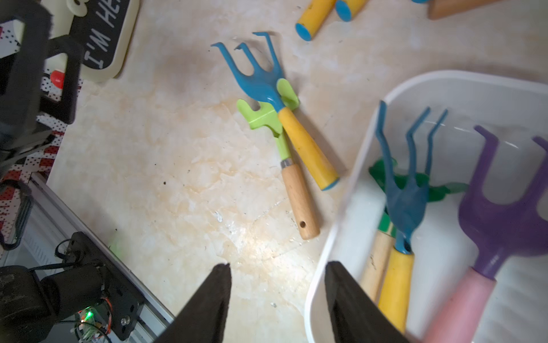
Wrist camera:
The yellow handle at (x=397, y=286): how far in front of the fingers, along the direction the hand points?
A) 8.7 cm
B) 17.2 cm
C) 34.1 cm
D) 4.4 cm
D
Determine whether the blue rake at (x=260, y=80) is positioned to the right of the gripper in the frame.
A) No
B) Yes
A
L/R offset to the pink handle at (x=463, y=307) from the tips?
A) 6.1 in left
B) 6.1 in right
B
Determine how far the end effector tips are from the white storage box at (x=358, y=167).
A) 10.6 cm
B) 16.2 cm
A
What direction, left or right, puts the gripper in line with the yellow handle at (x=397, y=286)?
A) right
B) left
A
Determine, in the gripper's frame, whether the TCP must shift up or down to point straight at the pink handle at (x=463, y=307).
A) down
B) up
A
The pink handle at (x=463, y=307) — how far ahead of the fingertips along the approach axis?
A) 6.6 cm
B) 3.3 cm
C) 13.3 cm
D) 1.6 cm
B
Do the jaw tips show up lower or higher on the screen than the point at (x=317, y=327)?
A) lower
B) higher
B
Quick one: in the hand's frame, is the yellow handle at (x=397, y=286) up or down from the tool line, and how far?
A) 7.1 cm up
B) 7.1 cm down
B
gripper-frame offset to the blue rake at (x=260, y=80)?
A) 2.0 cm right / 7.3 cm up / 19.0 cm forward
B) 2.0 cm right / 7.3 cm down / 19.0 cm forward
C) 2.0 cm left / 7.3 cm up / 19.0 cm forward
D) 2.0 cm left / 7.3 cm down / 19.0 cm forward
C
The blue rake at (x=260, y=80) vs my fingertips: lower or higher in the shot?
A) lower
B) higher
B
